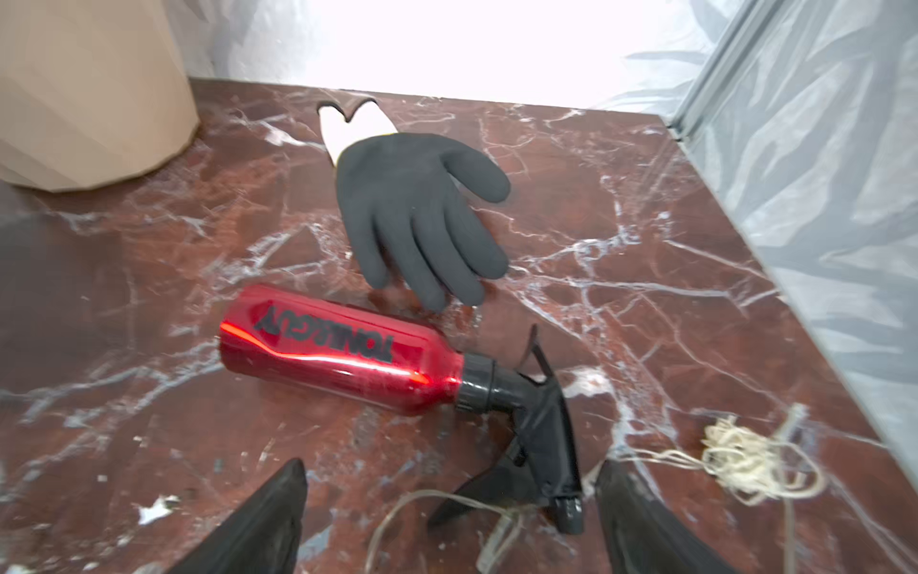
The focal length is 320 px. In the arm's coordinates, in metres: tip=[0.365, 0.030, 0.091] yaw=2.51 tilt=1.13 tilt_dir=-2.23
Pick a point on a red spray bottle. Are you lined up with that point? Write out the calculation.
Red spray bottle: pixel (342, 353)
Where the gripper would land, going straight down: (440, 507)
Offset right in the picture ≈ -0.051 m
Offset up in the picture ≈ 0.054 m
Picture right, in the arm's axes = (cos(yaw), sin(yaw)) = (cos(2.51), sin(2.51)) = (-0.807, 0.590)
Picture up, in the arm's axes = (-sin(yaw), cos(yaw)) = (-0.590, -0.807)
Move = offset right × picture right + offset up × picture up = -0.051 × (-0.807, 0.590) + 0.054 × (-0.590, -0.807) = (0.009, -0.074) m
Goal = tip + move = (0.365, 0.030) + (0.009, -0.074) = (0.374, -0.044) m
Length of the move = √(0.009² + (-0.074)²) = 0.075 m
Lined up (within 0.02 m)? 0.075 ≥ 0.02, so no
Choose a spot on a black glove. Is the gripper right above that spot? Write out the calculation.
Black glove: pixel (412, 213)
Where the gripper would land, going straight down: (440, 507)
Offset right in the picture ≈ -0.026 m
Offset up in the picture ≈ 0.164 m
Picture right, in the arm's axes = (cos(yaw), sin(yaw)) = (cos(2.51), sin(2.51)) = (-0.807, 0.590)
Picture up, in the arm's axes = (-sin(yaw), cos(yaw)) = (-0.590, -0.807)
Move = offset right × picture right + offset up × picture up = -0.026 × (-0.807, 0.590) + 0.164 × (-0.590, -0.807) = (-0.076, -0.148) m
Goal = tip + move = (0.365, 0.030) + (-0.076, -0.148) = (0.289, -0.118) m
Length of the move = √((-0.076)² + (-0.148)²) = 0.166 m
Lined up (within 0.02 m)? 0.166 ≥ 0.02, so no
